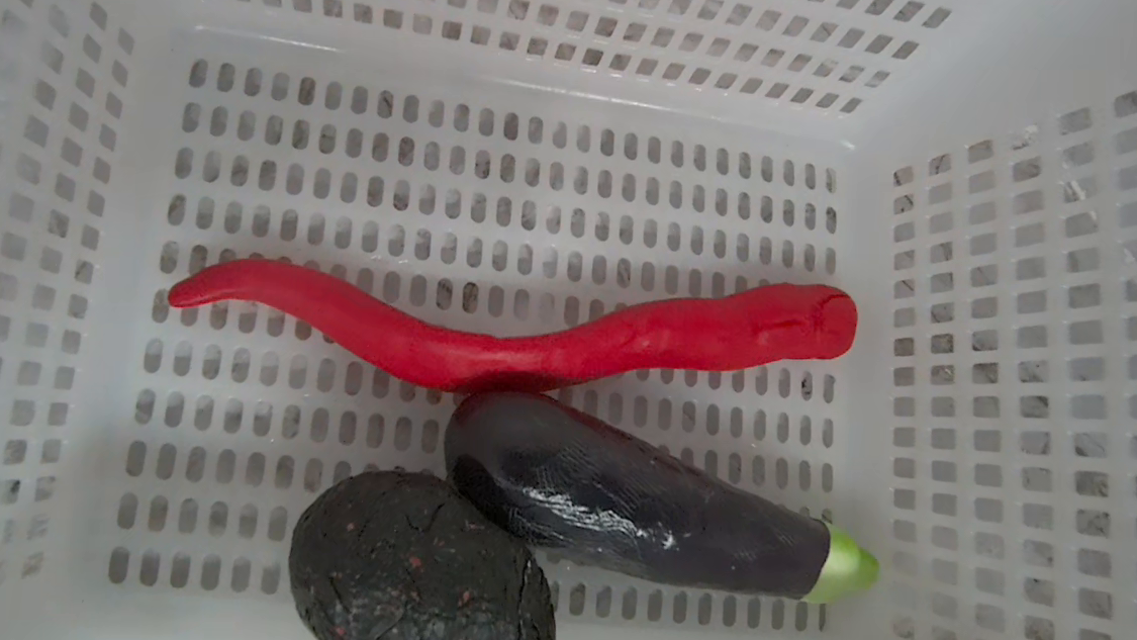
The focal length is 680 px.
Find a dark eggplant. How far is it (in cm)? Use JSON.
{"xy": [568, 483], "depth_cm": 20.5}
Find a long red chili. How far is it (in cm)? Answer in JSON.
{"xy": [770, 324], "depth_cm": 24.4}
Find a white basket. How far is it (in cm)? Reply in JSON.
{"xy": [541, 20], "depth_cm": 23.0}
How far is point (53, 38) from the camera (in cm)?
19.5
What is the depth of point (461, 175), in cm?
25.2
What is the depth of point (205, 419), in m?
0.234
